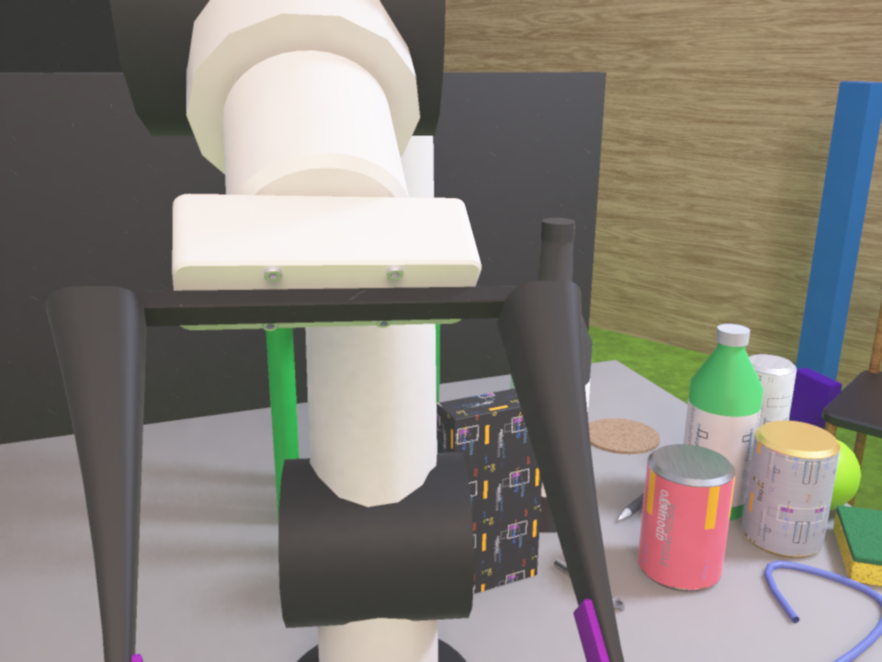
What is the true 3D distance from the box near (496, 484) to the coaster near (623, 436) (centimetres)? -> 36.0 centimetres
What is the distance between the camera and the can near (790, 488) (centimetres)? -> 74.9 centimetres
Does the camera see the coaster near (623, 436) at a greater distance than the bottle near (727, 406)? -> yes
